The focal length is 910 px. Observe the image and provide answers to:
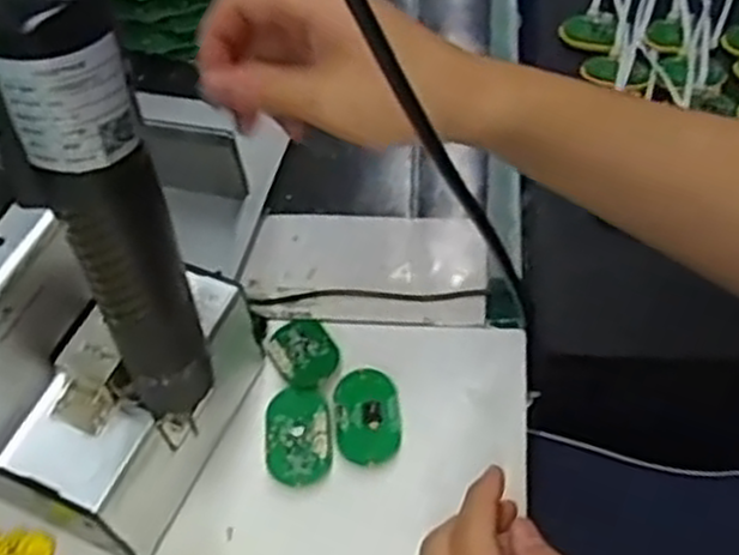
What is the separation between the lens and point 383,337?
1.650ft

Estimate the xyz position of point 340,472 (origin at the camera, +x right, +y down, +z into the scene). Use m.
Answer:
(-0.014, 0.098, 0.459)

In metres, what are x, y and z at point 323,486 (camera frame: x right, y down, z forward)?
(-0.023, 0.104, 0.456)

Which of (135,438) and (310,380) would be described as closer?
(135,438)

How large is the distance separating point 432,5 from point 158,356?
396mm

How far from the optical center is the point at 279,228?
0.556 m

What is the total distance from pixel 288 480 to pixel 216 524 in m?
0.041

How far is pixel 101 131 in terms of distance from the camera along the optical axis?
0.905ft

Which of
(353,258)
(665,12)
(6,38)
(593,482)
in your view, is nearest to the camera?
(6,38)

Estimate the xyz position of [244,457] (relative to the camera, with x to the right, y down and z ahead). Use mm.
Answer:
(-64, 92, 467)

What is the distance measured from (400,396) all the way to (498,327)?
70 millimetres

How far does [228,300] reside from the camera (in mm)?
437

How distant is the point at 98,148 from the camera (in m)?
0.279

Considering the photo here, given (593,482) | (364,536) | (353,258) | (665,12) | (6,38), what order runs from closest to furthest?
(6,38) → (364,536) → (353,258) → (593,482) → (665,12)

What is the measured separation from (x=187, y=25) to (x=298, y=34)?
223 mm

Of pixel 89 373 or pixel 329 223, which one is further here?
pixel 329 223

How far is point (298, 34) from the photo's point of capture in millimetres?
428

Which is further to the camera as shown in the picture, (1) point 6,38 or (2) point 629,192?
(2) point 629,192

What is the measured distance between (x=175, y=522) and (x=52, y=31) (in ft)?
0.895

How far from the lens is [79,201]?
30.2 cm

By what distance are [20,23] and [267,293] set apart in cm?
28.9

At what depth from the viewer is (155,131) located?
0.525 metres

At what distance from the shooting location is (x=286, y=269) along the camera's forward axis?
1.765ft
